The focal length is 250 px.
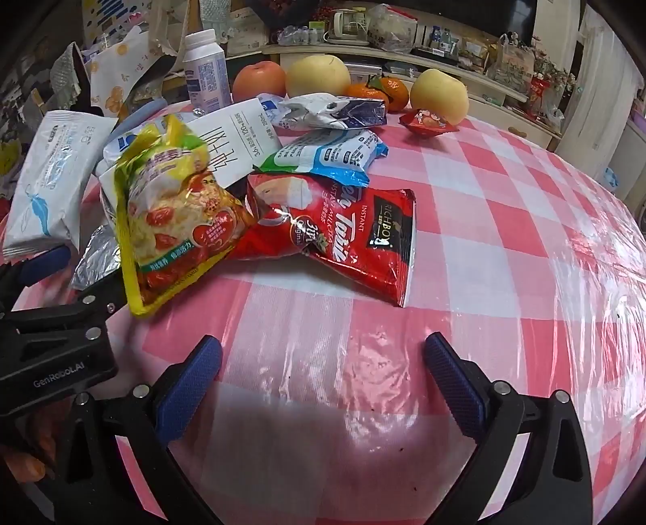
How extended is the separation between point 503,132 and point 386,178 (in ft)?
1.020

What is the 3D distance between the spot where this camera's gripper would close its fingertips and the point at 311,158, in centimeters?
10.5

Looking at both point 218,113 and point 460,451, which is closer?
point 460,451

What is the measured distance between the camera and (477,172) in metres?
0.205

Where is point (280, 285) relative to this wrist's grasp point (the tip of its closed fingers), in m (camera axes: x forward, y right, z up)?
(0.003, -0.025, 0.027)

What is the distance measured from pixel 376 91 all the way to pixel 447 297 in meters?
0.237

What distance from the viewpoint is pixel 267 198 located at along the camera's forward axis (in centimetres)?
12.2

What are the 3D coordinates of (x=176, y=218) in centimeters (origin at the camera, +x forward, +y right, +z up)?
(9.4, -6.5, 2.1)

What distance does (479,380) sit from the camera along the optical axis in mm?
69

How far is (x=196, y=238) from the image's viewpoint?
102mm

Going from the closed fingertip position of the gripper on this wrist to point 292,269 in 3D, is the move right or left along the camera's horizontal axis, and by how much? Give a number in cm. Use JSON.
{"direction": "left", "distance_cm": 1.9}

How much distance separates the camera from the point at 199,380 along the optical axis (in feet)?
0.270

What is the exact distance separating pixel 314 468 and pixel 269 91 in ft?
1.163

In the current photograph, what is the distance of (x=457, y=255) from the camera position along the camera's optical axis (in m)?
0.146

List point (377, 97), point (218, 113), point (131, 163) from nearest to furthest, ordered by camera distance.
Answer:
point (131, 163), point (218, 113), point (377, 97)

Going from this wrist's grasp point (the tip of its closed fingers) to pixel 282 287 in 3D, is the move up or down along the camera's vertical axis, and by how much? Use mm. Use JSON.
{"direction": "up", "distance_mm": 26}

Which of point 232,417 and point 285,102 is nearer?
point 232,417

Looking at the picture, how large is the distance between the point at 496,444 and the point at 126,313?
0.186 m

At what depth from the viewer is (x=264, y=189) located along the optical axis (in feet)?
0.423

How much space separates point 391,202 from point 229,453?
162mm

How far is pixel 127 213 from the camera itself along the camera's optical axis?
3.54 inches

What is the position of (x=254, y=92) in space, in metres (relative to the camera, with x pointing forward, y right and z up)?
(0.243, -0.087, 0.217)

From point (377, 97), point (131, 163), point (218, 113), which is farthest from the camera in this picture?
point (377, 97)

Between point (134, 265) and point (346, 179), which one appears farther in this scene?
point (346, 179)

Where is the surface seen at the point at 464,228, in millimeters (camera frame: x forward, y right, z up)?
(159, 101, 28)

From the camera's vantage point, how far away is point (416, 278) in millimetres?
136

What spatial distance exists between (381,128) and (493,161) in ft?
0.455
